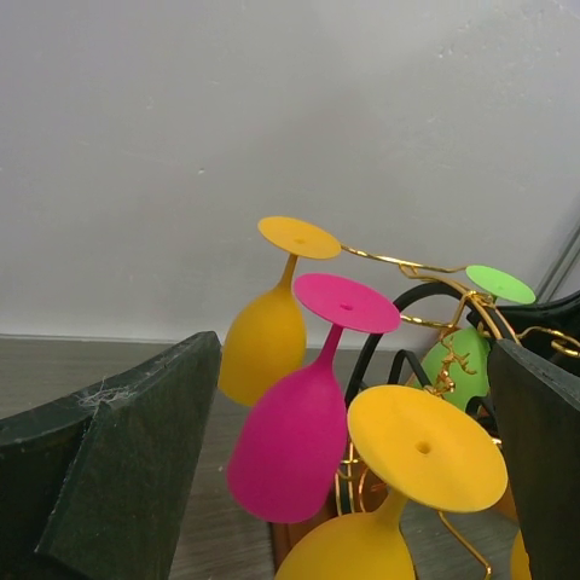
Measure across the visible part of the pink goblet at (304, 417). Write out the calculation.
Real size ≈ 18.3 cm
Edges: (268, 519), (354, 282)
Size in pixels = sqrt((354 - 268)^2 + (519 - 282)^2) = 252 px
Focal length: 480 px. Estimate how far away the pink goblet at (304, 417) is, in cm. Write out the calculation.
Distance from the camera = focal length * real size / size in pixels = 480 * 18.3 / 252 = 34.9 cm
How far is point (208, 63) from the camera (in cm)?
50.1
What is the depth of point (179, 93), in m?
0.503
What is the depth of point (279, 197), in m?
0.617
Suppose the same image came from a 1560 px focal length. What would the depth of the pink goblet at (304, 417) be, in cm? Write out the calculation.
Distance from the camera = focal length * real size / size in pixels = 1560 * 18.3 / 252 = 113.3 cm
